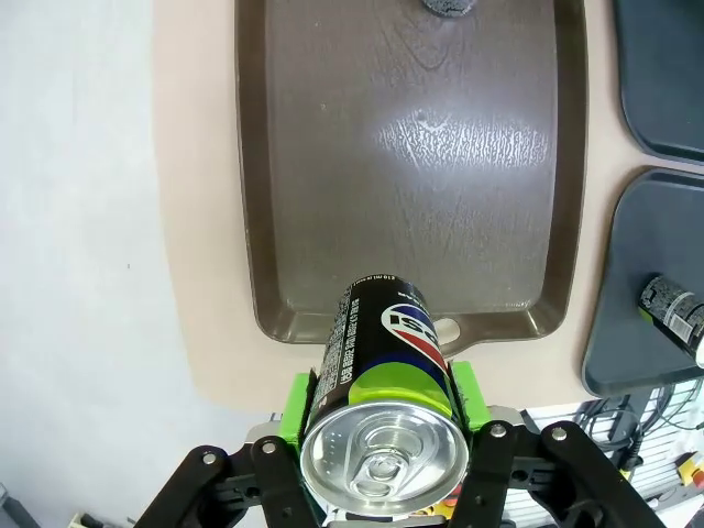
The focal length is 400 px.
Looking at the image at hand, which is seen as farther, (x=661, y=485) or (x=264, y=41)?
(x=661, y=485)

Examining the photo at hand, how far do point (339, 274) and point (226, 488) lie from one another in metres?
0.275

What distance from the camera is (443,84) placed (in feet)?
0.954

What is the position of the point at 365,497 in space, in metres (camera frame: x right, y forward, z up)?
(0.002, 0.112, -0.066)

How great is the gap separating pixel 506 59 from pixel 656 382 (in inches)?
17.08

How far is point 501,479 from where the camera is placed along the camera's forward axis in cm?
8.0

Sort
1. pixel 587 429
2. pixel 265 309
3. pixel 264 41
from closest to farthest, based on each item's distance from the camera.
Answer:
1. pixel 264 41
2. pixel 265 309
3. pixel 587 429

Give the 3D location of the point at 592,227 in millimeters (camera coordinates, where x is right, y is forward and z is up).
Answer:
(225, 338, 56)

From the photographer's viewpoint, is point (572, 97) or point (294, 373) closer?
point (572, 97)

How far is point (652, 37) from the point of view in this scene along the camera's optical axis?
256 mm

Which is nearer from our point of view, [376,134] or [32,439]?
[376,134]

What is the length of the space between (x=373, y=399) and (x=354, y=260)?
255 millimetres

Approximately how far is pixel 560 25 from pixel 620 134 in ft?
0.385

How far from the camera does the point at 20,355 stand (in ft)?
1.965

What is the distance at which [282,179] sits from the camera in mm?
324

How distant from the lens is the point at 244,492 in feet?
0.305

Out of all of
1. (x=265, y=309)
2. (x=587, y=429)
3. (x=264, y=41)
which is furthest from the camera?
(x=587, y=429)

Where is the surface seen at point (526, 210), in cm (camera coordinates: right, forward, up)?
(14.9, 33.1, 6.6)

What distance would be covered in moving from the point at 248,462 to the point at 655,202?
16.65 inches

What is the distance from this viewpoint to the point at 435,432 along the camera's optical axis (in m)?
0.104

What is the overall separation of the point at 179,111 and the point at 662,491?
130.9 cm

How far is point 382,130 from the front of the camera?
307 millimetres

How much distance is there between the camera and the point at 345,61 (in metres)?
0.284
